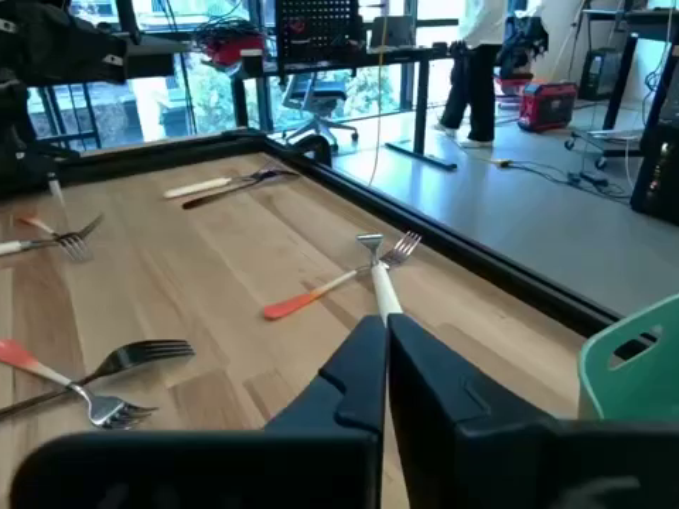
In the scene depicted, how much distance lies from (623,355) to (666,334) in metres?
0.076

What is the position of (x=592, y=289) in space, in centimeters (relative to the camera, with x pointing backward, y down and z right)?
(-195.3, 14.9, 108.0)

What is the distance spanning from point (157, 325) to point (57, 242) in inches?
8.40

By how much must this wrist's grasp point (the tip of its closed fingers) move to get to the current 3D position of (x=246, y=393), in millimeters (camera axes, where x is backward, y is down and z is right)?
(-187, 71, -71)

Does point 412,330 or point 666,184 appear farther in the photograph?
point 666,184

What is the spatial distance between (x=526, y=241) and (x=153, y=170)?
6.772ft

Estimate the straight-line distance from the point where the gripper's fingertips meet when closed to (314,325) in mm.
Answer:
253

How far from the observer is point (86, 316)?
373mm

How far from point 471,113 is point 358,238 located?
3371mm

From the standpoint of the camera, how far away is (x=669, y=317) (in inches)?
9.54

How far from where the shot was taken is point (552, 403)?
0.933 feet

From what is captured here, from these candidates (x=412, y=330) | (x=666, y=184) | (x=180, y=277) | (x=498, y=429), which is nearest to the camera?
(x=498, y=429)

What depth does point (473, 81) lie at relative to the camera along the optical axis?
3.396 meters

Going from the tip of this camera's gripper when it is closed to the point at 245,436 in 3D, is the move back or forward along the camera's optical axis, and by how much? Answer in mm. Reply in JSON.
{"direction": "back", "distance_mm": 73}

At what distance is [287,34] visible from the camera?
226.0 centimetres

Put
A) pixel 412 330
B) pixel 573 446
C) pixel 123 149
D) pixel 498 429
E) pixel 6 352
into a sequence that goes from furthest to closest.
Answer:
pixel 123 149
pixel 6 352
pixel 412 330
pixel 498 429
pixel 573 446

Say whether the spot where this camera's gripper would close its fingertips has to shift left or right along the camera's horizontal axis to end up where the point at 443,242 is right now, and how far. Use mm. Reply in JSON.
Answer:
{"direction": "right", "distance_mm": 92}

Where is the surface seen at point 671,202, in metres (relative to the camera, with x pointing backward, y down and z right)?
(-2.472, -0.281, 1.804)

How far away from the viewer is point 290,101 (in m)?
3.639

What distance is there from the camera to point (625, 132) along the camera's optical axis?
11.399ft

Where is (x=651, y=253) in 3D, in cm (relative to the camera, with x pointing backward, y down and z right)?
(-220.7, -0.3, 151.4)

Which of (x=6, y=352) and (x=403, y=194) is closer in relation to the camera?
(x=6, y=352)

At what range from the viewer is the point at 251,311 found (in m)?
0.376

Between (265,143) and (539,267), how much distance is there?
1715 millimetres

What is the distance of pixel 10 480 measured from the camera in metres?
0.243

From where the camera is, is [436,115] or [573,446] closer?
[573,446]

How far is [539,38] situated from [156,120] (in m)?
2.833
